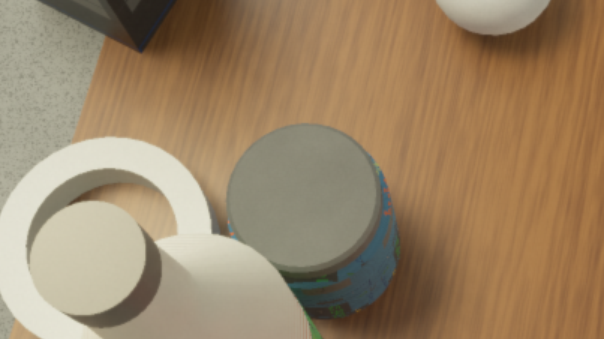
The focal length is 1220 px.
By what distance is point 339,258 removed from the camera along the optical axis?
524 mm

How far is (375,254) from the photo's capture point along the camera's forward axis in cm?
54.4

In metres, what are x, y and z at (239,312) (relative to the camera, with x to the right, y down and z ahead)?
(-0.020, 0.045, 0.393)

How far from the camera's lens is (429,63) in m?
0.648

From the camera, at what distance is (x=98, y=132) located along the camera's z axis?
662 millimetres

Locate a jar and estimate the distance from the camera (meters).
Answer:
(316, 216), 0.531 meters

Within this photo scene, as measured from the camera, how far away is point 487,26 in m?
0.611

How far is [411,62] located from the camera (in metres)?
0.650

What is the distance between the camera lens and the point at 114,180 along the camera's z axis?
64.8 centimetres

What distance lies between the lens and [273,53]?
26.07 inches
